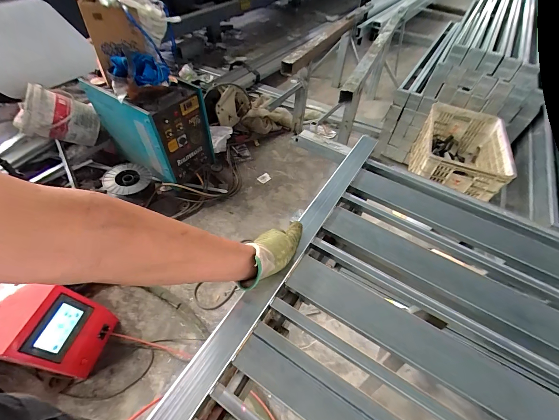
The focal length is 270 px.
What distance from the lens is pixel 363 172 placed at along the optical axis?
73.6cm

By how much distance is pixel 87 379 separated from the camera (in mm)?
1124

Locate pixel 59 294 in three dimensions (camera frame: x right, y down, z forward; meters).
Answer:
(-0.853, 0.328, 1.038)

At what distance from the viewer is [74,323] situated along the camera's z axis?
3.516ft

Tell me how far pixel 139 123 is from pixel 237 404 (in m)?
1.42

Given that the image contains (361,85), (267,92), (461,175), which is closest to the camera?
(461,175)

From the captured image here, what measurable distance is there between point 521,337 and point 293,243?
43.6 cm

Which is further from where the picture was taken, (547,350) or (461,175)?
(461,175)

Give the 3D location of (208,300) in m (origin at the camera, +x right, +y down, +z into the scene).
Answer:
(-0.360, 0.456, 1.361)

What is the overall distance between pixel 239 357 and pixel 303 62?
1.73m

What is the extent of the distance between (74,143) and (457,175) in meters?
2.27

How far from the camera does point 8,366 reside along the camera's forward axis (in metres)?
1.09

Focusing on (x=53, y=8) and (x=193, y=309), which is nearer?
(x=193, y=309)

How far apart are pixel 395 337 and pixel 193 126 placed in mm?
1539

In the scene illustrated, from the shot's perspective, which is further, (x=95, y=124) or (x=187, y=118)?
(x=95, y=124)

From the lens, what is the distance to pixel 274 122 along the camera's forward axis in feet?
7.63

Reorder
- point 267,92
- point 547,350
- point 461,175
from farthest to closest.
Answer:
1. point 267,92
2. point 461,175
3. point 547,350

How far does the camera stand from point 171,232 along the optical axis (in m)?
0.34

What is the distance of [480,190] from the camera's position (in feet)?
3.85

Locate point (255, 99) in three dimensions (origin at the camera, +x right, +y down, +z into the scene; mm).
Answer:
(-225, -1044, 2550)

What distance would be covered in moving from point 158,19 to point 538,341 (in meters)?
1.70

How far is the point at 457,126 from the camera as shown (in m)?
1.48

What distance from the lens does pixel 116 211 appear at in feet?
0.95
